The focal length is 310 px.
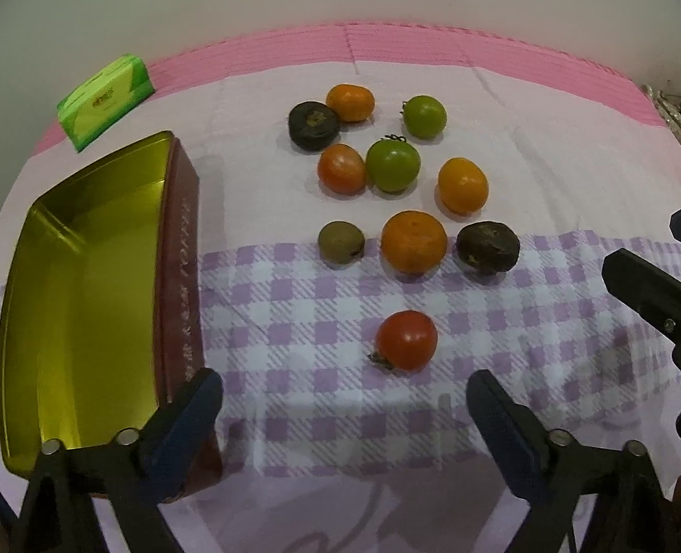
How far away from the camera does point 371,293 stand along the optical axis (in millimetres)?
178

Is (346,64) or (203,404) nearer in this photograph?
(203,404)

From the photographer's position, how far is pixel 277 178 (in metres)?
0.219

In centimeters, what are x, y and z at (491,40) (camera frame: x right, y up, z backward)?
(22.9, 36.4, -33.5)

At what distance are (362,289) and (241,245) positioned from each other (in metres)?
0.083

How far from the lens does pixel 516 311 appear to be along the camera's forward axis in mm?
170

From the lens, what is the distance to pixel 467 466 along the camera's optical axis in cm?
13.4

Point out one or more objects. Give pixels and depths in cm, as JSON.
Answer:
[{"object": "open gold-lined toffee tin", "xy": [78, 294], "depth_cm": 18.4}, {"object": "dark fruit", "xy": [488, 247], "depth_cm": 15.9}, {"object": "small brown fruit", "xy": [341, 243], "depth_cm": 17.3}, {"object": "green tissue pack", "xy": [105, 101], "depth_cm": 25.8}, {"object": "red tomato", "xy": [406, 340], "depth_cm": 14.1}, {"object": "green tomato", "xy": [393, 164], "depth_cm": 18.8}]

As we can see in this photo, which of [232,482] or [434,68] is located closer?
[232,482]

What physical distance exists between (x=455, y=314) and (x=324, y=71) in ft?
0.939

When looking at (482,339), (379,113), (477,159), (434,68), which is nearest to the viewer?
(482,339)

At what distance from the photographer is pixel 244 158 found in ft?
0.758

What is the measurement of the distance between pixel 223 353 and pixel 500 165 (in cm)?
24.5

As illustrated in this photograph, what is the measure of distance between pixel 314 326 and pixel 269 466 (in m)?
0.082

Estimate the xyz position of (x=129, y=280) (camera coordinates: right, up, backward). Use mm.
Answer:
(-152, -2, -187)

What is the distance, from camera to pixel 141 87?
286mm

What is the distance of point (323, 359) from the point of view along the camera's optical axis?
163 millimetres

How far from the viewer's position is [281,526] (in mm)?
123
